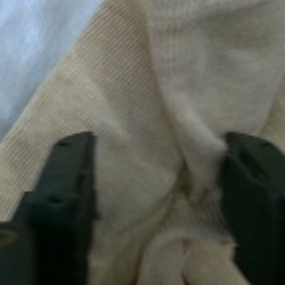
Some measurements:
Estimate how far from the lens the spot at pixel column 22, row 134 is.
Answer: 3.6 in.
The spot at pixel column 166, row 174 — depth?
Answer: 3.8 in.
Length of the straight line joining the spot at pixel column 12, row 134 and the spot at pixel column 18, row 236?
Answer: 1.2 in.
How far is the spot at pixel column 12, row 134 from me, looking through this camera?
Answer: 3.6 in.
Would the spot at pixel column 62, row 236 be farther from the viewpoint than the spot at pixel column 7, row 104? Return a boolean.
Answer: False
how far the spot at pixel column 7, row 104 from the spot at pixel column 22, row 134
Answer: 0.5 in.
